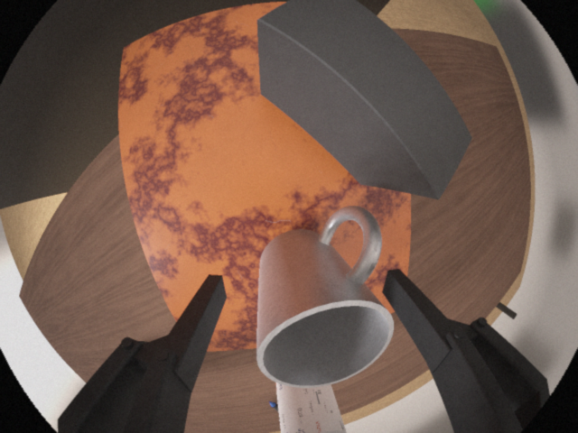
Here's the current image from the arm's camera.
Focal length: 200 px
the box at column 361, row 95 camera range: 6.6 cm
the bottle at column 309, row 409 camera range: 12.4 cm
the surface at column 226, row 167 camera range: 15.8 cm
